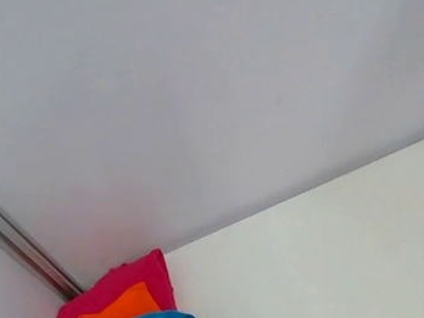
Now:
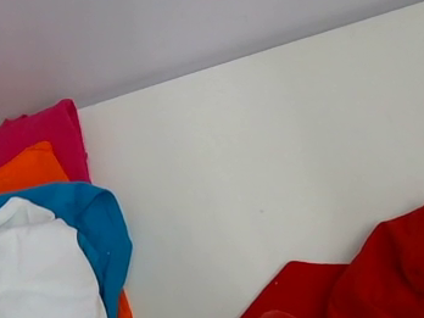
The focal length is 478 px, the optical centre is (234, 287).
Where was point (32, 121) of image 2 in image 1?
[131, 268]
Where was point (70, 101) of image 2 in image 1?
[158, 250]
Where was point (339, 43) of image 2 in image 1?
[365, 178]
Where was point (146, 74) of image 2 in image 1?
[215, 222]
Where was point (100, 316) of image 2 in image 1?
out of view
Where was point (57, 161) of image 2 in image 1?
[151, 296]
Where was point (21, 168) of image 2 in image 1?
[124, 304]
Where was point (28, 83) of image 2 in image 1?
[127, 241]
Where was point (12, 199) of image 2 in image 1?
out of view
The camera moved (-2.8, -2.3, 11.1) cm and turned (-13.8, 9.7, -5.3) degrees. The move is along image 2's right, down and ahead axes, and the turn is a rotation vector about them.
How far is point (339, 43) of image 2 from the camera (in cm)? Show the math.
Match in image 1: (365, 178)
Lens distortion: small
Corrected for the turn = (365, 178) rotated by (13.8, -9.7, 5.3) degrees = (304, 63)
Shift in x = 304 − 339 = -35 px
Pixels from centre = 304 − 234 = 70 px
Depth = (focal length × move right − pixels from centre × move ahead) ÷ shift = (478 × (-2.8) − 70 × 11.1) ÷ (-35) = (-1338.4 − 777) ÷ (-35) = -2115.4 ÷ (-35) = 60.4 cm
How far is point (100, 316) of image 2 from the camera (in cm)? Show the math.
Match in image 1: out of view, so can't triangulate
Depth by eye ≈ 46.8 cm
